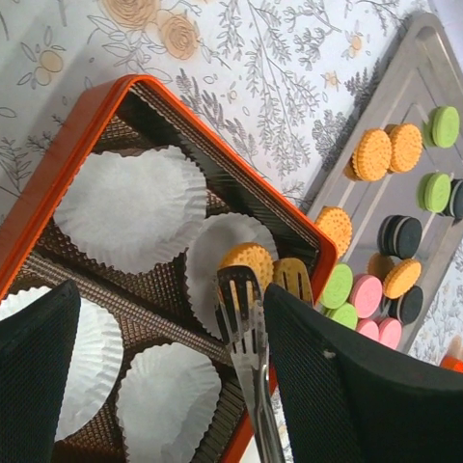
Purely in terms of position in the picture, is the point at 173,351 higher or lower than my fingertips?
Lower
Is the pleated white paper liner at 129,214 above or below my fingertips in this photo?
Above
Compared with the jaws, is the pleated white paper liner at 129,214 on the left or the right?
left
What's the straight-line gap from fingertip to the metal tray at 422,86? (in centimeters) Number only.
40.3
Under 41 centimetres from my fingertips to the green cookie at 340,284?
Yes
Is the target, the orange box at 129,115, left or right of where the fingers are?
left
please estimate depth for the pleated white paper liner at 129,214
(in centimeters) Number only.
26.5
